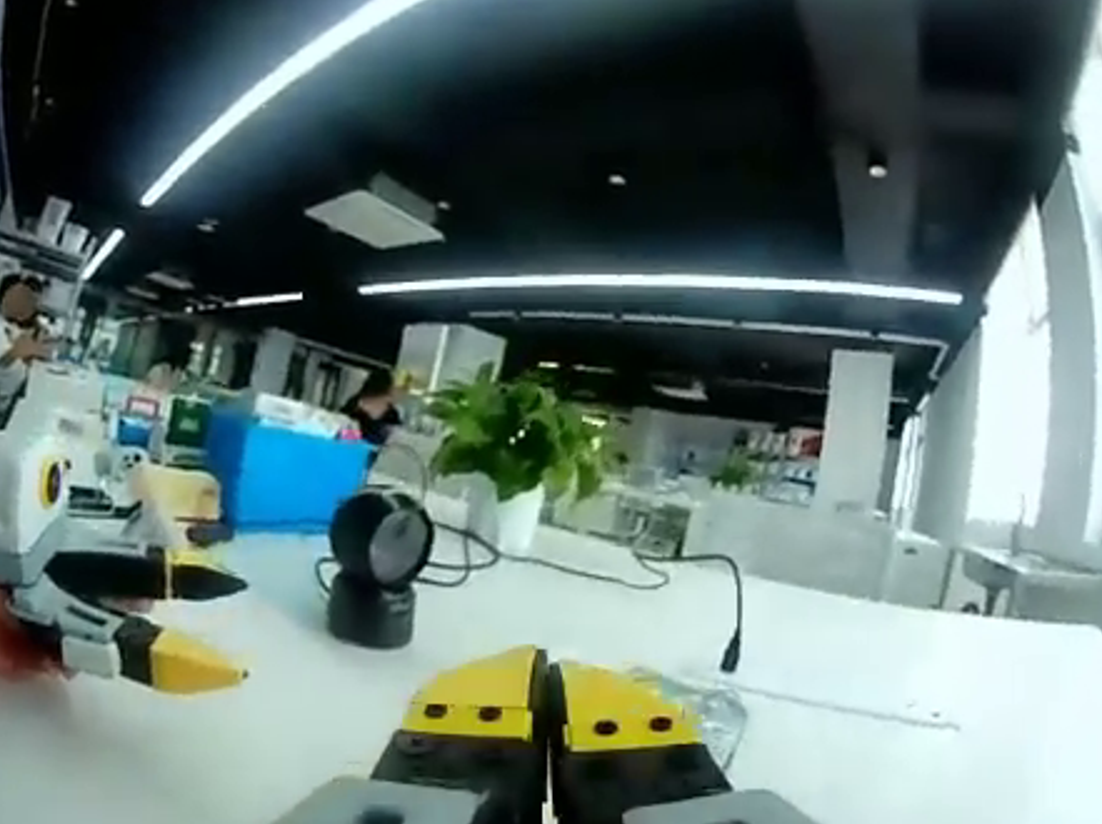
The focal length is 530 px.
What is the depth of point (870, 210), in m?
2.699
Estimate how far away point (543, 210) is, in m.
3.672
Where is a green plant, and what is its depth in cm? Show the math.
Location: (518, 435)
Edge pixels: (446, 434), (599, 429)
Size in the image = sqrt((599 - 446)^2 + (434 - 429)^2) = 153 px
True size ≈ 27.2 cm
Depth = focal length * true size / size in the image = 530 * 27.2 / 153 = 94.2 cm
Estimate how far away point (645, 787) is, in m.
0.062
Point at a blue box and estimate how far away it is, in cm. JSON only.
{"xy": [283, 478], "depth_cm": 63.6}
